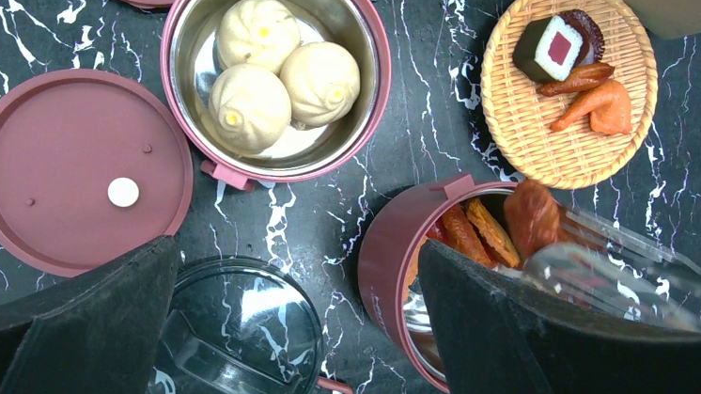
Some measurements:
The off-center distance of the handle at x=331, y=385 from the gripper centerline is 1.0 in right.
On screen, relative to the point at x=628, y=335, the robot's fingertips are higher.
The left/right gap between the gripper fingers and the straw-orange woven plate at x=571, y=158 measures 9.6 in right.
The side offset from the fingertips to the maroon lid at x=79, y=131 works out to 6.1 in left.
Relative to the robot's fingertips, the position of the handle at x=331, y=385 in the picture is lower.
